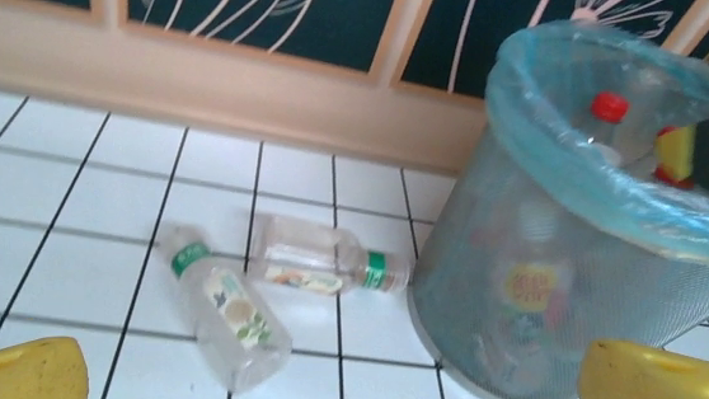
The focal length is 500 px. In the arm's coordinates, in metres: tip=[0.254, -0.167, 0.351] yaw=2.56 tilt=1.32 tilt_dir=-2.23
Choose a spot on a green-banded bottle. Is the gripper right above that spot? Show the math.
Green-banded bottle: pixel (319, 266)
Going straight down, the gripper lands: below the picture
Error right in the picture ≈ 0.075 m
Error up in the picture ≈ 0.267 m
Picture right, in the arm's axes = (cos(yaw), sin(yaw)) = (cos(2.56), sin(2.56)) = (-0.836, 0.549)
Picture up, in the arm's axes = (-sin(yaw), cos(yaw)) = (-0.549, -0.836)
Move = error right × picture right + error up × picture up = 0.075 × (-0.836, 0.549) + 0.267 × (-0.549, -0.836) = (-0.209, -0.182) m
Goal = tip + move = (0.254, -0.167) + (-0.209, -0.182) = (0.045, -0.349) m
Length of the move = √((-0.209)² + (-0.182)²) = 0.277 m
Lined up (within 0.02 m)? 0.277 ≥ 0.02, so no
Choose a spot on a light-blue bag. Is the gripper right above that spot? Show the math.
Light-blue bag: pixel (531, 146)
Going straight down, the gripper lands: below the picture
Error right in the picture ≈ 0.157 m
Error up in the picture ≈ 0.210 m
Picture right, in the arm's axes = (cos(yaw), sin(yaw)) = (cos(2.56), sin(2.56)) = (-0.836, 0.549)
Picture up, in the arm's axes = (-sin(yaw), cos(yaw)) = (-0.549, -0.836)
Move = error right × picture right + error up × picture up = 0.157 × (-0.836, 0.549) + 0.210 × (-0.549, -0.836) = (-0.247, -0.089) m
Goal = tip + move = (0.254, -0.167) + (-0.247, -0.089) = (0.007, -0.256) m
Length of the move = √((-0.247)² + (-0.089)²) = 0.263 m
Lined up (within 0.02 m)? 0.263 ≥ 0.02, so no
